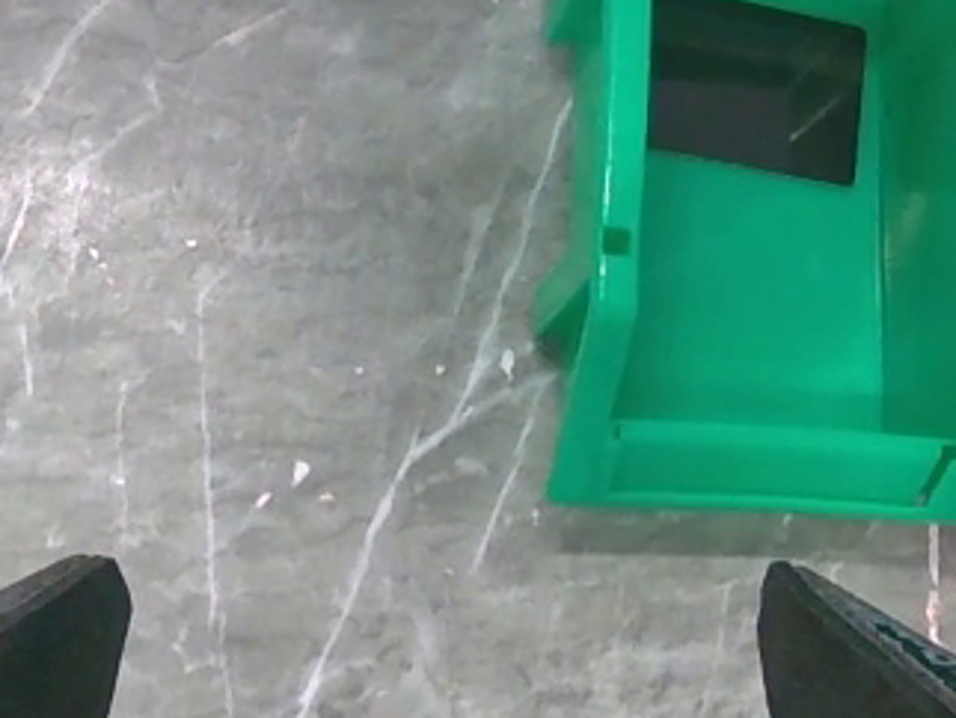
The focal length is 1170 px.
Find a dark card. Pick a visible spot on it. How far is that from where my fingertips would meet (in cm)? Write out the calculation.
Where the fingertips would meet: at (494, 596), depth: about 14.9 cm
Dark card: at (755, 78), depth: about 36.0 cm
Ahead = object depth - fingertip depth = 36.0 - 14.9 = 21.1 cm
Right of the fingertips: about 8.3 cm
Down from the fingertips: about -13.4 cm
Total distance = sqrt(ahead^2 + right^2 + down^2) = sqrt(21.1^2 + 8.3^2 + (-13.4)^2) = 26.3 cm
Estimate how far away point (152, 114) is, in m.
0.332
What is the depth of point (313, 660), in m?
0.320
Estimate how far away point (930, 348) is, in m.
0.331
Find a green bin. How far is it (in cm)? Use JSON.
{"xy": [814, 324], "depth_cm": 35.5}
